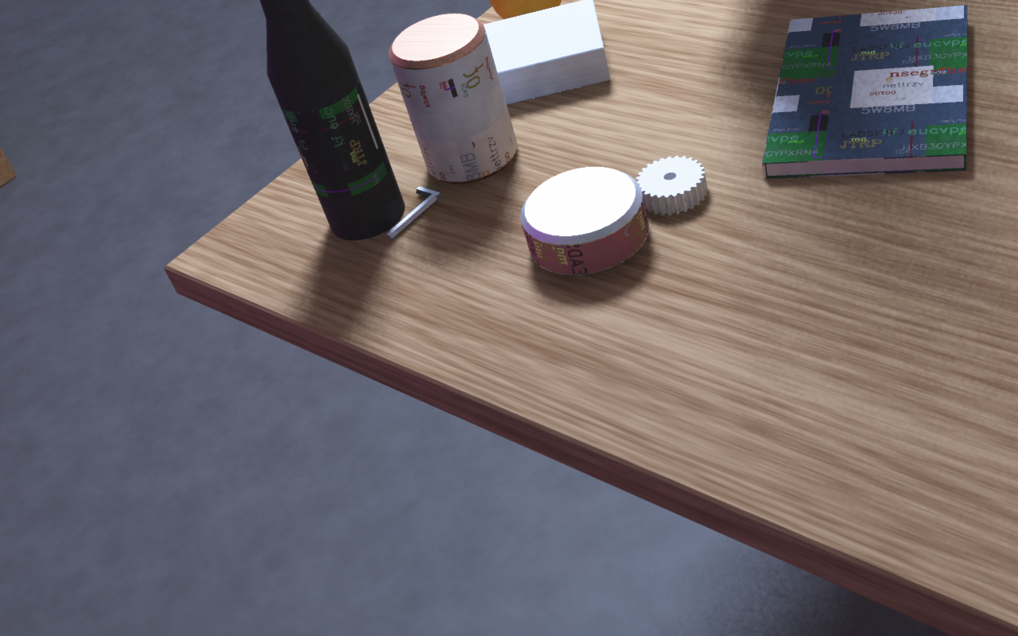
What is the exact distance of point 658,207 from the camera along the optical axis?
88.7 cm

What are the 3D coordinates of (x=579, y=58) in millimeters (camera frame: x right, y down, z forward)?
(57, -211, 1025)

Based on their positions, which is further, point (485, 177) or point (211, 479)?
point (211, 479)

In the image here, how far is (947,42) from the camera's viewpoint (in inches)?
36.97

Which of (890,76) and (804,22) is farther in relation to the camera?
(804,22)

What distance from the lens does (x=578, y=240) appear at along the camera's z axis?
0.83 m

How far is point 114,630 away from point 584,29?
1066 millimetres

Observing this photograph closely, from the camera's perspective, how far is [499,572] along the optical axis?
1.58 meters

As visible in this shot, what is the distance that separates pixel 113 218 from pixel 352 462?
0.96 meters

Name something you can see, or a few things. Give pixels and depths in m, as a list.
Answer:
- hex key (416, 212): 0.953 m
- book (871, 95): 0.911 m

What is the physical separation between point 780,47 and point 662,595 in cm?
73.0

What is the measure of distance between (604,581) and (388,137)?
27.71 inches

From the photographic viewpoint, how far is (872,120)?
2.914 ft

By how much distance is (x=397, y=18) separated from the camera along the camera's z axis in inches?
111.26

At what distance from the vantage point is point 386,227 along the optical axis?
0.95 m

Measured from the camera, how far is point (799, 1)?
1.06m

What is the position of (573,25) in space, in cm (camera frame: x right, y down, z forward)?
(5.4, -24.5, 105.9)
